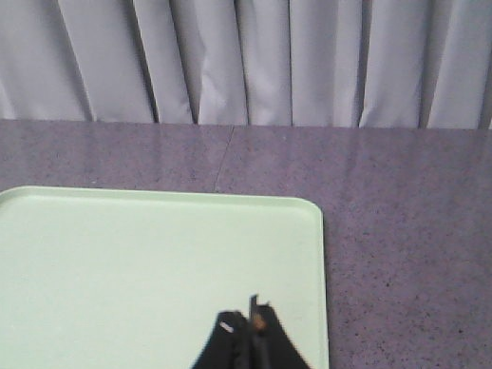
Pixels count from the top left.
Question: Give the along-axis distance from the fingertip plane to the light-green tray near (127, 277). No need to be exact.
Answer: 29 centimetres

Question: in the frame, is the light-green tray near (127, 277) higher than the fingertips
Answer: yes

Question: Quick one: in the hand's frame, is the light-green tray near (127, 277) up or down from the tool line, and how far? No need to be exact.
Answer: 13 centimetres down

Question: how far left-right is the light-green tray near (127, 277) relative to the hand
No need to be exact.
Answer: 11 centimetres to the left

